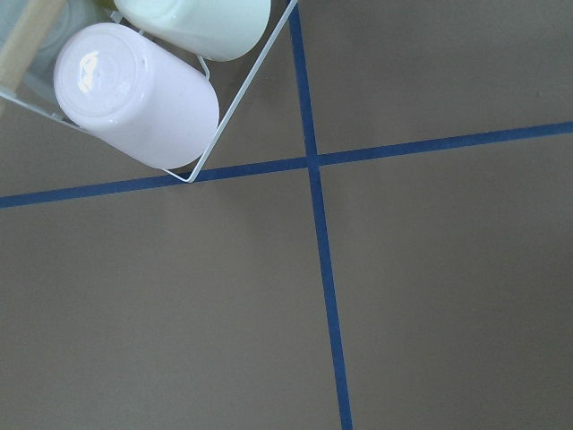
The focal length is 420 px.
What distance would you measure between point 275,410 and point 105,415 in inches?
6.18

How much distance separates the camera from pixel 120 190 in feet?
1.25

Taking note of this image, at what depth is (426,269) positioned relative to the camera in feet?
1.22

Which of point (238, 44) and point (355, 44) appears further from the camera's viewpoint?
point (355, 44)

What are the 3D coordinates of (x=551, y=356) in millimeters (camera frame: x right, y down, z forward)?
(236, 125, 370)

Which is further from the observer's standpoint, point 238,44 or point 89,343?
point 89,343

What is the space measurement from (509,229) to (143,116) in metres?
0.32

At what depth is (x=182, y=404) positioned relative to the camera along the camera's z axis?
380mm

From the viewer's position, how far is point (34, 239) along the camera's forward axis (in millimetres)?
383

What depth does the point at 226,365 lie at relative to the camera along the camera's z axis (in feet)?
1.24

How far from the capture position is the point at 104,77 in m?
0.22

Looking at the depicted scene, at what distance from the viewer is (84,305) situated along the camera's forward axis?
38.2 cm

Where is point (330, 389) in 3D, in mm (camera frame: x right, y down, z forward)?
(40, 155, 376)

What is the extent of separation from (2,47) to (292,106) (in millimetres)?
222

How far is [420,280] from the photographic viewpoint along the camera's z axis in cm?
37.3

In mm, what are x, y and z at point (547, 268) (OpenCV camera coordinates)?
(232, 45, 369)

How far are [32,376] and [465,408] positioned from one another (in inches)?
15.60

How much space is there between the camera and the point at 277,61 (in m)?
0.38

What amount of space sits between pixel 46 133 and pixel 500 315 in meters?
0.44

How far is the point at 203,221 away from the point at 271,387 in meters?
0.16
